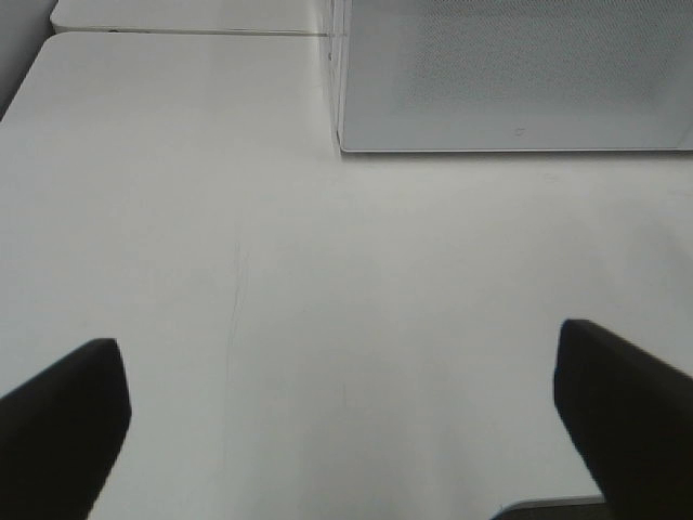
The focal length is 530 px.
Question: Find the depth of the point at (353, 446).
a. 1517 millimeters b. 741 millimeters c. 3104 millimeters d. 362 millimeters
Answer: d

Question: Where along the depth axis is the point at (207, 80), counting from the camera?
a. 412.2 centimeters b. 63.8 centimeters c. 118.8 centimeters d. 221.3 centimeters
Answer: b

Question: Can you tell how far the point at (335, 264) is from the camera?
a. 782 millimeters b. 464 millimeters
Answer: b

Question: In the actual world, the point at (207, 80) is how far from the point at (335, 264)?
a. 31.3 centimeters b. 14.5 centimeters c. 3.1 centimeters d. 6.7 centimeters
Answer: a

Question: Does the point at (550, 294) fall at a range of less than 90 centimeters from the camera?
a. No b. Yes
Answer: b

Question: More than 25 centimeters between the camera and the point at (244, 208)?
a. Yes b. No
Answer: a

